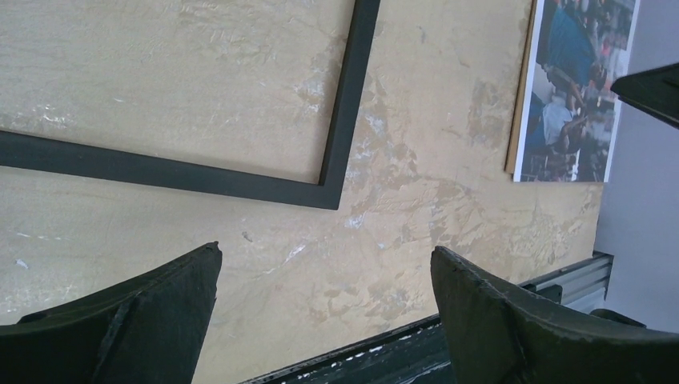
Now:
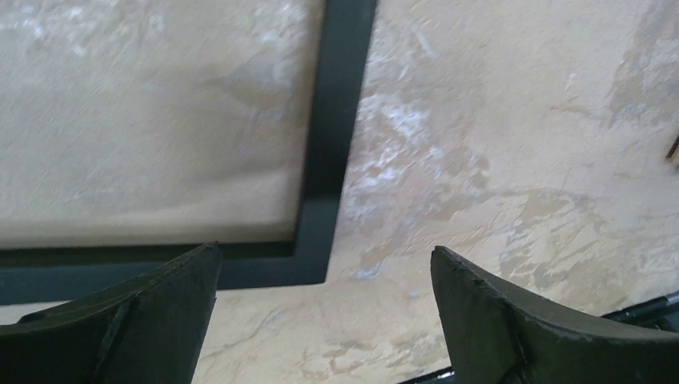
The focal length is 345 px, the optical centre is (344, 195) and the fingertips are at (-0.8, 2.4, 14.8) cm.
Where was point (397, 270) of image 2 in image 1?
[371, 223]
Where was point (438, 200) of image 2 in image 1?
[392, 175]
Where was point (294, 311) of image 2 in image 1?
[310, 246]
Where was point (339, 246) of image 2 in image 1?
[340, 198]
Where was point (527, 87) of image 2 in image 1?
[429, 116]
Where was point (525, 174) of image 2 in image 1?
[435, 167]
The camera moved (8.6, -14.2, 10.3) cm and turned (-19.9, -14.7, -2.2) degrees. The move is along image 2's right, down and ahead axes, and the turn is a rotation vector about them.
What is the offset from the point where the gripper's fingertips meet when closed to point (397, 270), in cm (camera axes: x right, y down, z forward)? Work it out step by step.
Same point in image 1: (371, 223)
Lens distortion: small
Corrected for the turn = (371, 223) rotated by (19.9, 14.7, 2.2) degrees = (469, 101)
Shift in y = 101 - 270 = -169 px
Pixels from centre = 101 - 195 = -94 px
Depth = (focal length * move down - pixels from centre * move ahead) / shift = (345 * (-14.2) - (-94) * 10.3) / (-169) = (-4899 - (-968.2)) / (-169) = -3930.8 / (-169) = 23.3 cm
Right of the camera = (x - centre x) * depth / focal length = (397 - 344) * 23.3 / 345 = 3.6 cm
Down from the camera = (y - centre y) * depth / focal length = (270 - 195) * 23.3 / 345 = 5.1 cm
From the fingertips = (right, down, depth) - fingertips = (3.6, 5.1, 23.3) - (-0.8, 2.4, 14.8) = (4.4, 2.7, 8.5) cm
Between the fingers? no
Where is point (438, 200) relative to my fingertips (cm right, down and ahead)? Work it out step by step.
Same point in image 1: (392, 175)
Lens distortion: small
Corrected for the turn = (392, 175) rotated by (19.9, 14.7, 2.2) degrees = (501, 44)
Shift in y = 44 - 200 = -156 px
Pixels from centre = 44 - 195 = -151 px
Depth = (focal length * move down - pixels from centre * move ahead) / shift = (345 * (-14.2) - (-151) * 10.3) / (-156) = (-4899 - (-1555.3)) / (-156) = -3343.7 / (-156) = 21.4 cm
Right of the camera = (x - centre x) * depth / focal length = (438 - 344) * 21.4 / 345 = 5.8 cm
Down from the camera = (y - centre y) * depth / focal length = (200 - 195) * 21.4 / 345 = 0.3 cm
From the fingertips = (right, down, depth) - fingertips = (5.8, 0.3, 21.4) - (-0.8, 2.4, 14.8) = (6.6, -2.1, 6.6) cm
Between the fingers? no
